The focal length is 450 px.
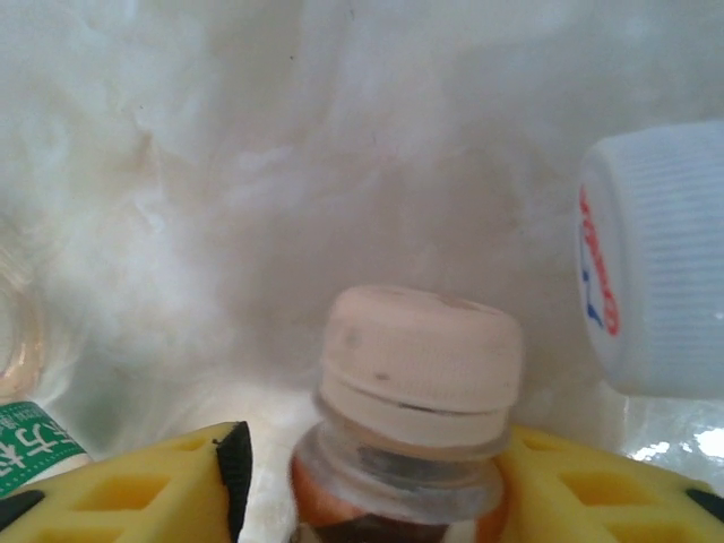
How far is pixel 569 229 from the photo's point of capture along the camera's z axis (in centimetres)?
8.1

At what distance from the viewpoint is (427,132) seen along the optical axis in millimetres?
85

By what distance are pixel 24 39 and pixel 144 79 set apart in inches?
1.41

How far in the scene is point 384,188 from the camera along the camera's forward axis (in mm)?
89

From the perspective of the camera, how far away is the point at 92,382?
4.80 inches

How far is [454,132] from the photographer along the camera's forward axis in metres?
0.084

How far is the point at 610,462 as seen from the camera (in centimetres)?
7.2

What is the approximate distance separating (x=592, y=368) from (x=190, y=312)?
0.089 m

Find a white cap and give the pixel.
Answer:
(656, 260)

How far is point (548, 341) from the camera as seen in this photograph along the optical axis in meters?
0.086

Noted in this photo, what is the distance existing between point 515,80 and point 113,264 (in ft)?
0.333

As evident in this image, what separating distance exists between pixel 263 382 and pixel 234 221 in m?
0.039

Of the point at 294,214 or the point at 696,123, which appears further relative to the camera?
the point at 294,214

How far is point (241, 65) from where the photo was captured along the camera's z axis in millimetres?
93

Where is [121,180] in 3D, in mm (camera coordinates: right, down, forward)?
(-58, -23, 107)

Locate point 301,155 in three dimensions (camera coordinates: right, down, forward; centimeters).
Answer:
(-1.3, -2.5, 9.3)

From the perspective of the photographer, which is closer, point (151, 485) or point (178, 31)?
point (151, 485)

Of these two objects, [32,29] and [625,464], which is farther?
[32,29]
